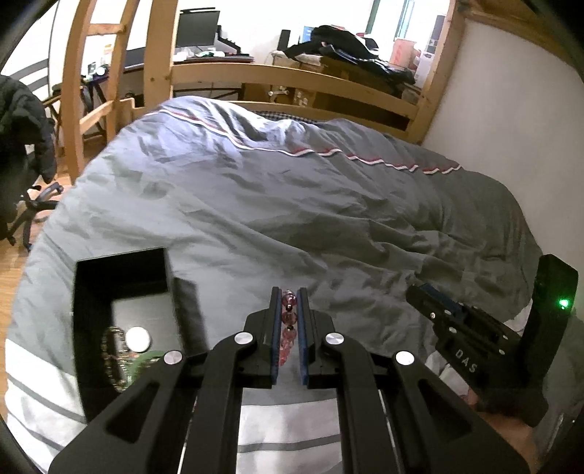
Which of the spot at pixel (318, 321) and the spot at pixel (177, 218) is the camera farther from? Answer: The farther one is the spot at pixel (177, 218).
Which sits closer to the camera, the spot at pixel (217, 333) or the spot at pixel (474, 163), in this frame? Answer: The spot at pixel (217, 333), it seems.
What is the distance between the camera and the spot at pixel (128, 336)? Roughly is fine. Answer: About 190 millimeters from the camera.
How far does the spot at pixel (363, 252) lie from the point of view of this shot? Roughly is fine. Answer: Looks like 340 millimeters.
Depth reading at the spot at pixel (159, 94)? Roughly is fine. Answer: Roughly 529 millimeters.
Measure the straight-line distance from the spot at pixel (159, 94) to the spot at pixel (474, 163). Roughly is fine. Answer: About 1201 millimeters, straight-line.
